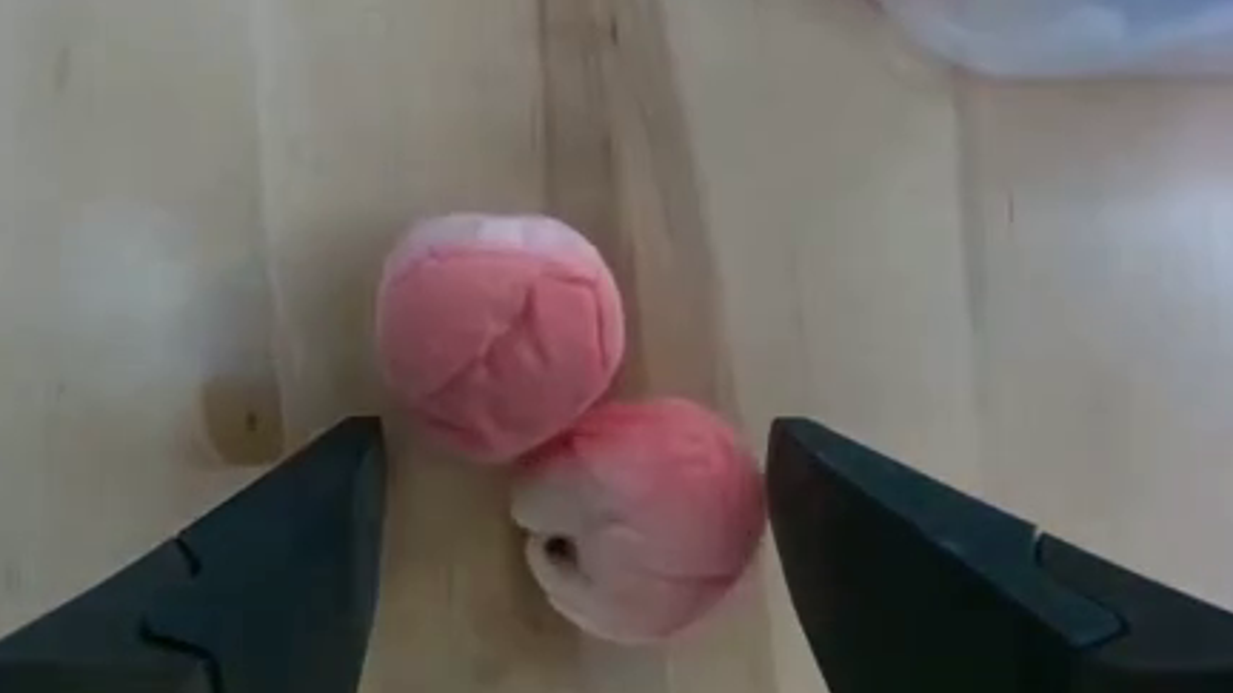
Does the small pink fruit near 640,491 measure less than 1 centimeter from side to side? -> No.
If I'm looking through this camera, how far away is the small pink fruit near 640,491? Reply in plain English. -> Around 9.7 centimeters.
